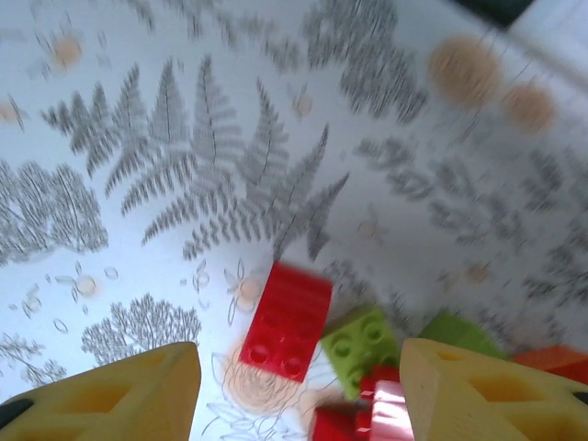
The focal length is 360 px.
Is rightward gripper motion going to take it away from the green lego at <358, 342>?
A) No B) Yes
A
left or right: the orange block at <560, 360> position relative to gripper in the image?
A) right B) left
A
